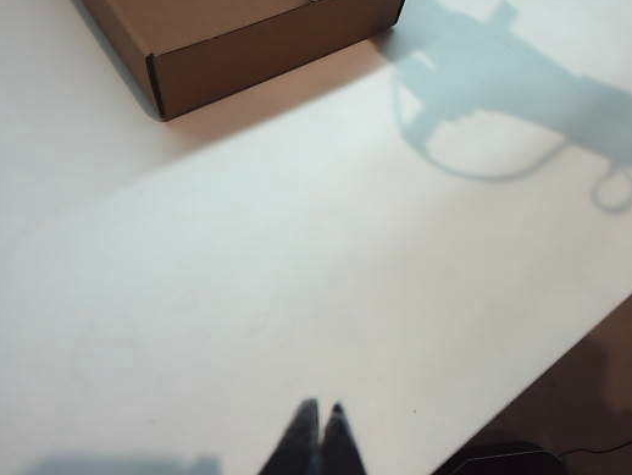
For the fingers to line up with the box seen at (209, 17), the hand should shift 4.9 in left.
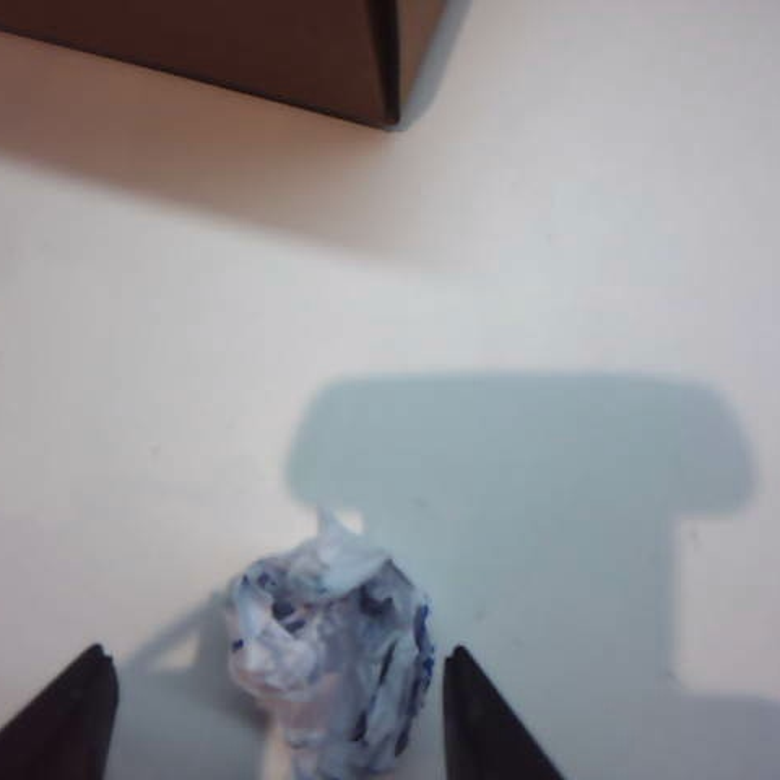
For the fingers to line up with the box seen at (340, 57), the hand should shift 0.2 in right.
